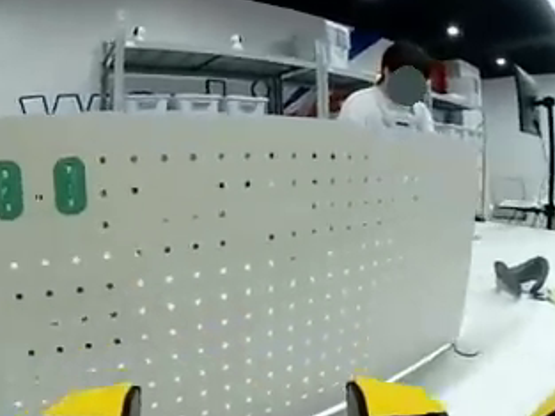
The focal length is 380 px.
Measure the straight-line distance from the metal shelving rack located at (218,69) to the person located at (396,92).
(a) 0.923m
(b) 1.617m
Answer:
b
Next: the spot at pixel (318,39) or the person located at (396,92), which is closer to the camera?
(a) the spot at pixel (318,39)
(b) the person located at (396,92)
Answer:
b
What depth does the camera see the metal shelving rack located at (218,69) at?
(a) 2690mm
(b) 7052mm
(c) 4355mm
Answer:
a
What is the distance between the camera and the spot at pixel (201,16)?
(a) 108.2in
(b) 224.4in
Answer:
a
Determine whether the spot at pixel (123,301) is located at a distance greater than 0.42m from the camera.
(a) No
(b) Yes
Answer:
a
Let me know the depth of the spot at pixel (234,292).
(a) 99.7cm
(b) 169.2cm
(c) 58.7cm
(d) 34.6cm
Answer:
d
